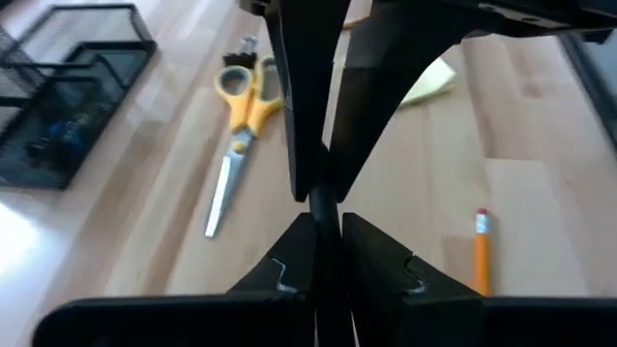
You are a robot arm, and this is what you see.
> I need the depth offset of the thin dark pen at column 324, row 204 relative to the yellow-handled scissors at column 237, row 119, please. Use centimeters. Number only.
-20.6
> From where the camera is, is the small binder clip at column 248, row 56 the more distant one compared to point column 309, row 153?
Yes
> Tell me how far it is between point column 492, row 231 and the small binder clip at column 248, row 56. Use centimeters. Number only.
29.5
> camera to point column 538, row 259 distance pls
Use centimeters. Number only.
21.8
